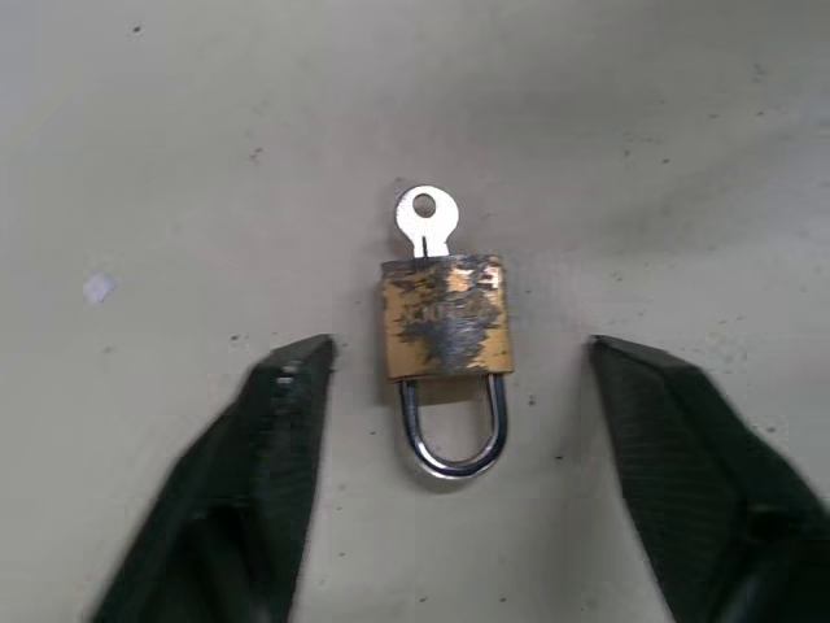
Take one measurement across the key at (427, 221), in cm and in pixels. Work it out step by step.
Real size: about 1.2 cm
Opposite edges: (396, 221), (458, 221)
Size in pixels = 458 - 396 = 62 px
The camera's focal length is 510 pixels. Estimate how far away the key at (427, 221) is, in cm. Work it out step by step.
Depth = focal length * real size / size in pixels = 510 * 1.2 / 62 = 9.9 cm
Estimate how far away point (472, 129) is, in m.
0.107
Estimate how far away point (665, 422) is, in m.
0.077
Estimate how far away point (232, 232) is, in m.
0.106
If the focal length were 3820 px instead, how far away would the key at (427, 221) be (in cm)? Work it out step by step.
Depth = focal length * real size / size in pixels = 3820 * 1.2 / 62 = 73.9 cm
